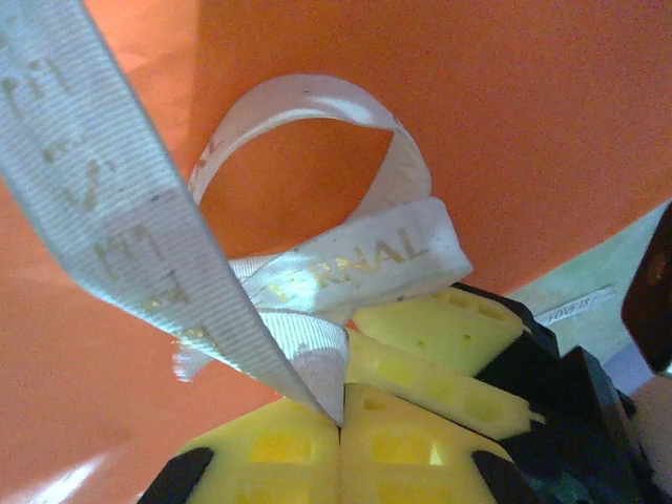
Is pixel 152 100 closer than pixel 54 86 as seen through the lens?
No

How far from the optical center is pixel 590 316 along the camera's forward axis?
15.87 inches

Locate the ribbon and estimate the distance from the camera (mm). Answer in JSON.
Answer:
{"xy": [347, 252], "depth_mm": 136}

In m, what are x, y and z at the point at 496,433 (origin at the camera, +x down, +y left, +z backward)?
(0.047, -0.042, -0.106)

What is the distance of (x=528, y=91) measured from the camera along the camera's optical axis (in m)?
0.151

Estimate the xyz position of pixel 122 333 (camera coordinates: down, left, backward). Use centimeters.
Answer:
(3.0, 7.8, -15.0)

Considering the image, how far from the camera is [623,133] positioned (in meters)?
0.185

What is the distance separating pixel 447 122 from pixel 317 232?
0.200 feet

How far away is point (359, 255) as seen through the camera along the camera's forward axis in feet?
0.446

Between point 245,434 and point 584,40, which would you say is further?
point 584,40

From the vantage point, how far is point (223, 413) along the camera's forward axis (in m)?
0.204

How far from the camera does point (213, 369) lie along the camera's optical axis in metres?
0.181

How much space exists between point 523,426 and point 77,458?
18.8cm

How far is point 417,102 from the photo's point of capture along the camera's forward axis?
136 millimetres

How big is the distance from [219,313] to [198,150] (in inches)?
2.80

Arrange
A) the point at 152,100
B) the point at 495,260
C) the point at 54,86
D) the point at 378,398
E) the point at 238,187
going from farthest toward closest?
the point at 495,260, the point at 238,187, the point at 152,100, the point at 378,398, the point at 54,86

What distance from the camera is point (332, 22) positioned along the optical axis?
0.364 feet

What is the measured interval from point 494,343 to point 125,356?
0.446 ft
